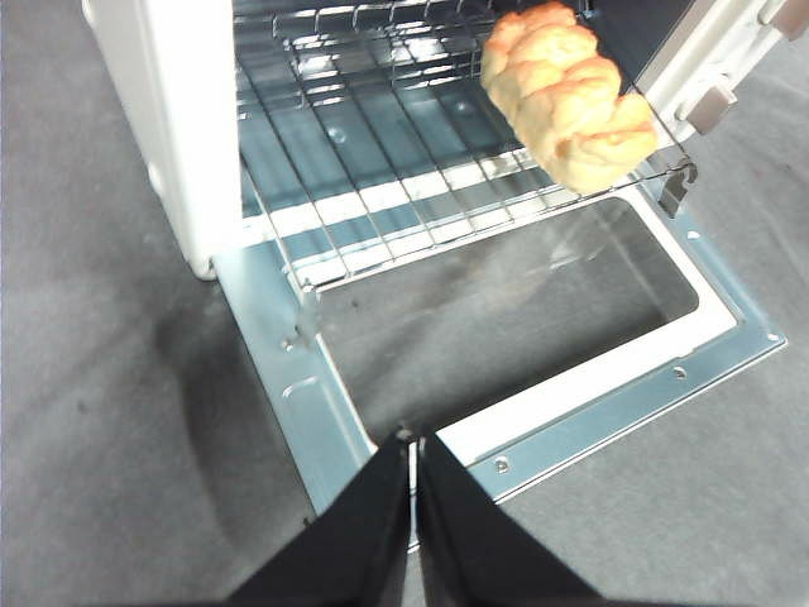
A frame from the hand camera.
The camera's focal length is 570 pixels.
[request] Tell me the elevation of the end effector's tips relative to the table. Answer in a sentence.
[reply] The tips are 7.0 inches up.
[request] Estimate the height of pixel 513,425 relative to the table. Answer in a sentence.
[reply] Its height is 1.6 inches.
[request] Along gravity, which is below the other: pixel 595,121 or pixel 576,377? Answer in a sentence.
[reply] It's pixel 576,377.
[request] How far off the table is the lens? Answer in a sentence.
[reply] It's 11.7 inches up.
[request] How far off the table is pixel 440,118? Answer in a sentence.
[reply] It's 1.0 inches up.
